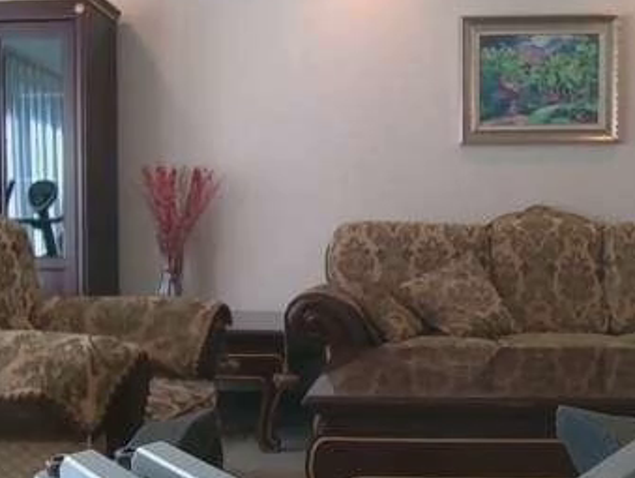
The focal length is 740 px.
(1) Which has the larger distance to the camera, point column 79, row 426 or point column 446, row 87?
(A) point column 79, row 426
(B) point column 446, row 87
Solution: (B)
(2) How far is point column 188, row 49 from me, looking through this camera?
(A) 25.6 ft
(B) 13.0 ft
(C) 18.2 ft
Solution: (B)
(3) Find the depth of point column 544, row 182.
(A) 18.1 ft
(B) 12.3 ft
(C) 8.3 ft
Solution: (B)
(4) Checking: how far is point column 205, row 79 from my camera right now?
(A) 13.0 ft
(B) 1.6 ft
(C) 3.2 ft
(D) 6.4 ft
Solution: (A)
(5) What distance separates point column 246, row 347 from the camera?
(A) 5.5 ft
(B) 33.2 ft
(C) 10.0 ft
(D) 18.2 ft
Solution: (C)
